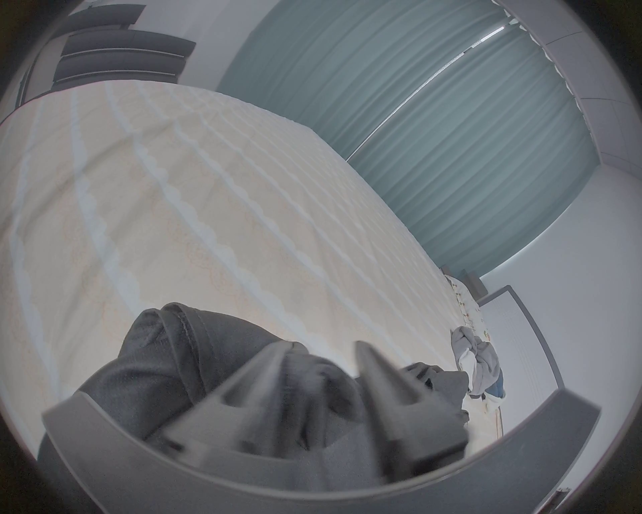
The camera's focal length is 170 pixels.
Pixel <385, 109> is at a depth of 101.4 cm.
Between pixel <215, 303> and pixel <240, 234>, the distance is 7.6 cm.
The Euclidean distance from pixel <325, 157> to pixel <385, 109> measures 90.4 cm.
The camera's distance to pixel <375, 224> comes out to 51.9 cm.
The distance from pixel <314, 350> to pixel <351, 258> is 17.1 cm.
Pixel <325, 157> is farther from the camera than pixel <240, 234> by 50.2 cm.
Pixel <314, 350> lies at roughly 14.2 cm from the camera.
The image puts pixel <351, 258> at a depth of 28.2 cm.
